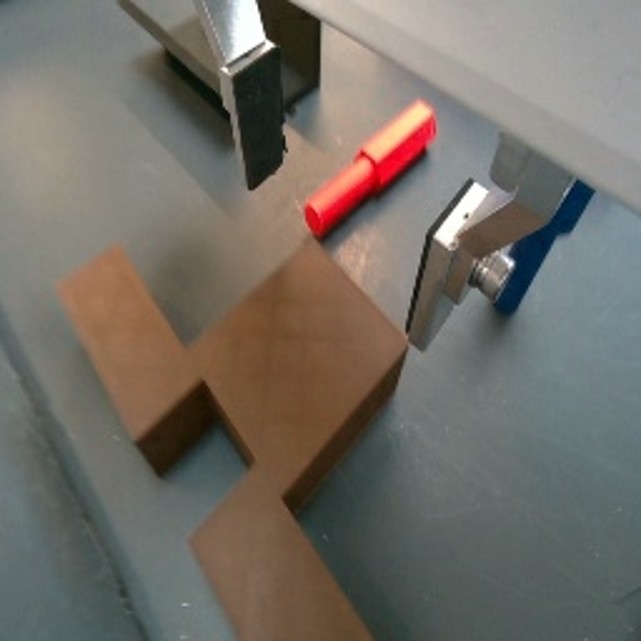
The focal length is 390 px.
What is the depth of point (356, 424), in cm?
16.2
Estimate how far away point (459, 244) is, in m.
0.11
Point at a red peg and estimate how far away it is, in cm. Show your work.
Location: (369, 166)
Edges: (312, 228), (432, 111)
Size in the image = √((432 − 312)² + (228 − 111)²) = 168 px
True size ≈ 10.0 cm
Depth = focal length × true size ÷ size in the image = 390 × 10.0 ÷ 168 = 23.2 cm
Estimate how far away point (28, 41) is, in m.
0.32
